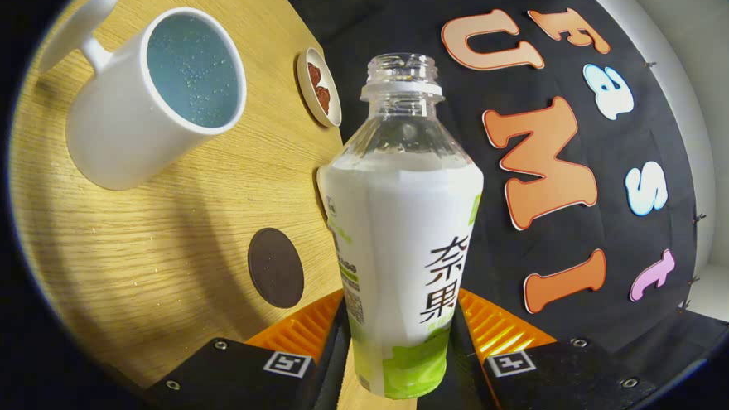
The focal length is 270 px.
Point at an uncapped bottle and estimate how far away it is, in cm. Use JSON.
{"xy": [402, 233], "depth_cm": 8.1}
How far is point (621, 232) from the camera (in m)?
0.579
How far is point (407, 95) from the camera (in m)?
0.090
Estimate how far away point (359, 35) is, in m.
0.689
